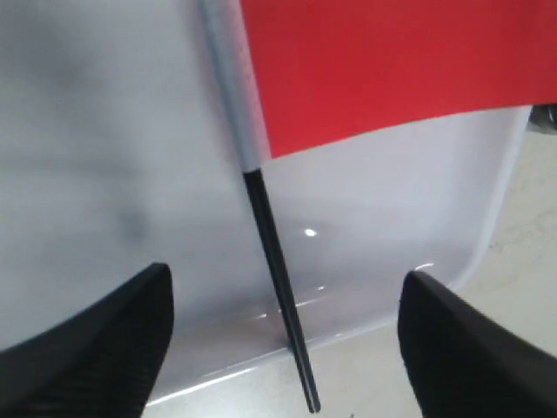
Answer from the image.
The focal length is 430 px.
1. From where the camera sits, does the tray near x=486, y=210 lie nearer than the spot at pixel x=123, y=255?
no
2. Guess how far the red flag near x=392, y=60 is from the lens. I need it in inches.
5.3
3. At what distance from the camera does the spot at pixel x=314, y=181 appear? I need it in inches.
5.6
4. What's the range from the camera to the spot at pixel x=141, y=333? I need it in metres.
0.097
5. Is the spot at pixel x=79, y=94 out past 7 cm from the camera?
yes
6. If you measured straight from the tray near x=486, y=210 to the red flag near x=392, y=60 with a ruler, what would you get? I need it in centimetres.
9.7
